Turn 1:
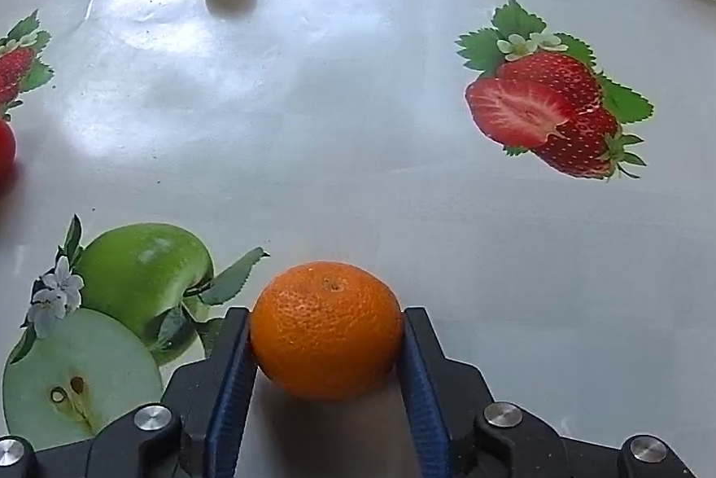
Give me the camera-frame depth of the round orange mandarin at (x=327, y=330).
Around 4.1 inches.
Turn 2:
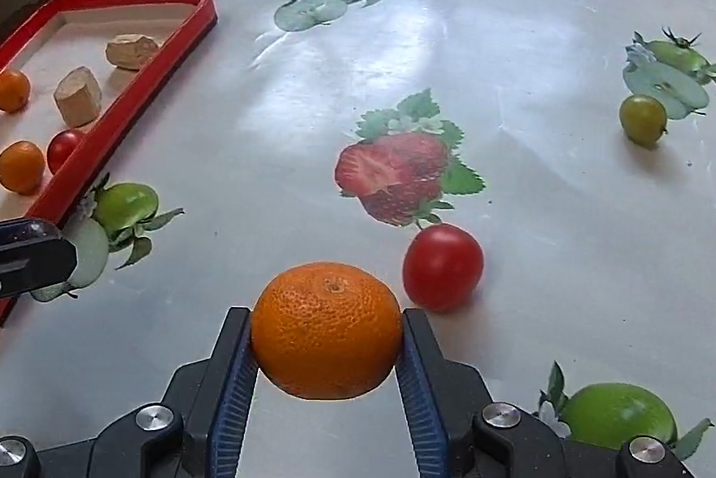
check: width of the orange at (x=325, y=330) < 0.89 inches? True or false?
False.
